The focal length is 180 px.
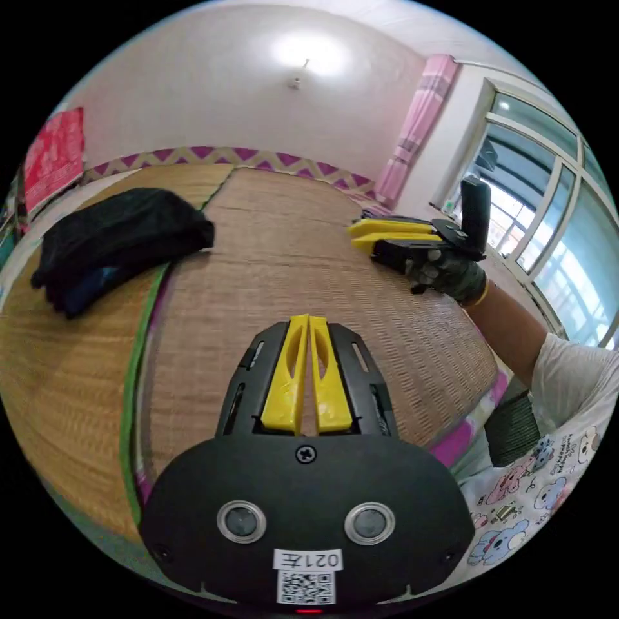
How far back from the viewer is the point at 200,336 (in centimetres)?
23.3

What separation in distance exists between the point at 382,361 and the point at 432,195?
1803 millimetres

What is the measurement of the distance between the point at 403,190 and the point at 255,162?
1.555 m

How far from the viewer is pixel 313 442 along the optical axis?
4.9 centimetres

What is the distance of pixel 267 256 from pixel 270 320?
0.190 m

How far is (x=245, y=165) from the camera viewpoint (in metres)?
1.385

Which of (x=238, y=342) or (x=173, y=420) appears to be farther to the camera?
(x=238, y=342)

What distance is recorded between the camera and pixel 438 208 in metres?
1.244

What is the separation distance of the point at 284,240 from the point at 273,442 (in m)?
0.514

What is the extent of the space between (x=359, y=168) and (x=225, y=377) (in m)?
2.312

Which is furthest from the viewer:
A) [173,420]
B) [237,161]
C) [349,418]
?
[237,161]

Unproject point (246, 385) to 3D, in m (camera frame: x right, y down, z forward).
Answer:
(-0.030, 0.031, 0.073)

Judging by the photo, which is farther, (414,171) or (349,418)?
(414,171)

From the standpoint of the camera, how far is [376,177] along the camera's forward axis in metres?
1.708

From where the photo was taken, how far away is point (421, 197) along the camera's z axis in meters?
1.357

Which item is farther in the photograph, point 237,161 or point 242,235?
point 237,161

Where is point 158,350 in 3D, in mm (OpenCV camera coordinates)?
(-216, 50, 195)

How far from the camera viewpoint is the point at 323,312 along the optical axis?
13.38 inches

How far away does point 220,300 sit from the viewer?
0.286 metres

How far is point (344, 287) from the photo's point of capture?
41.5cm

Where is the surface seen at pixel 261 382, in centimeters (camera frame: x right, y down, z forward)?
(-2.3, 3.0, 7.5)

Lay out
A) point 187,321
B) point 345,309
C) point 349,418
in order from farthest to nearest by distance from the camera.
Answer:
point 345,309 → point 187,321 → point 349,418

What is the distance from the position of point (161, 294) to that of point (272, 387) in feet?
1.034
